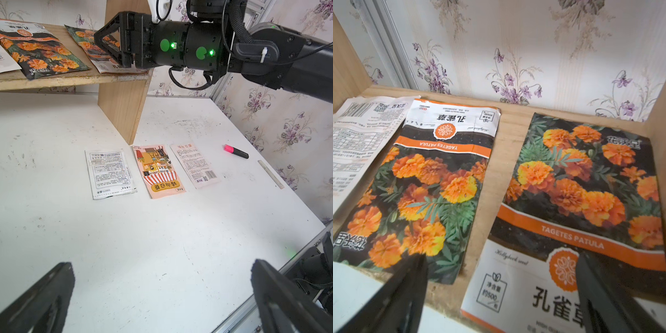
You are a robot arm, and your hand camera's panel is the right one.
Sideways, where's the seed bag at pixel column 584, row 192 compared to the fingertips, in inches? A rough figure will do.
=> right 3
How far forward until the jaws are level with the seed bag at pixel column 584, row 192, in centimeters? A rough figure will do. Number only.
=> 7
